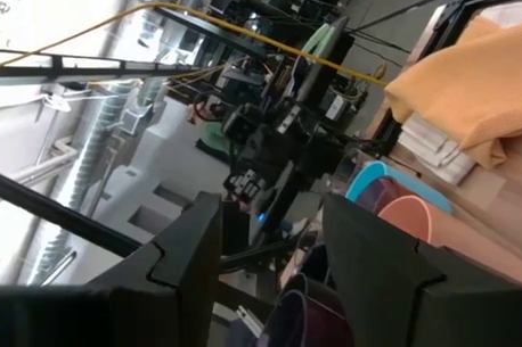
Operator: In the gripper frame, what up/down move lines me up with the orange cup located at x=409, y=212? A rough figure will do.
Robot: 7 centimetres down.
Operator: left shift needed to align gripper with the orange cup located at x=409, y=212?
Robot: No.
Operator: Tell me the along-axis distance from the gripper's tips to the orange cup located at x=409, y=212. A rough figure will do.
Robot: 11 centimetres forward.
